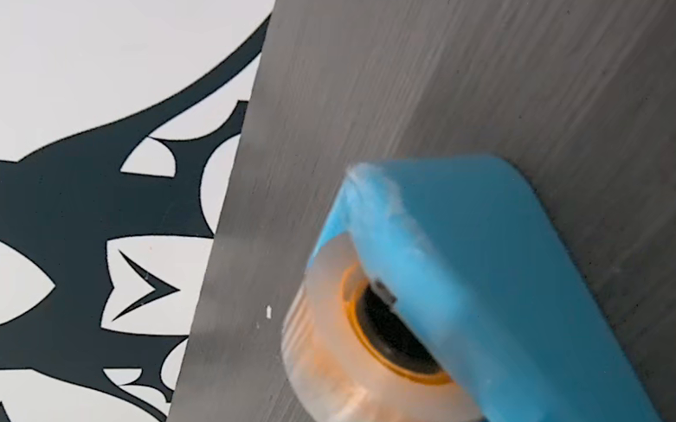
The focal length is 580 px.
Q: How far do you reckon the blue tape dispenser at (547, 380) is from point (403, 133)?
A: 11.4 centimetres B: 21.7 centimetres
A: A
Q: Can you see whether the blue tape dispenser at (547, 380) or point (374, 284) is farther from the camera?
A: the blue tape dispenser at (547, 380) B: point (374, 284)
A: B
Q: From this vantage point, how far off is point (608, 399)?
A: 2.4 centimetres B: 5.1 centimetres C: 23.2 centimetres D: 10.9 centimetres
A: D
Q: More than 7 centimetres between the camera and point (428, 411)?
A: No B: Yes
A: B
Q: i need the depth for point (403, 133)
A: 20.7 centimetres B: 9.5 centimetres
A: A
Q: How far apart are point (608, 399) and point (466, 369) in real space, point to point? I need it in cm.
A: 2.6 centimetres.
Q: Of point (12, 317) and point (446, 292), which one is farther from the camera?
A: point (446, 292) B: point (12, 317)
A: B
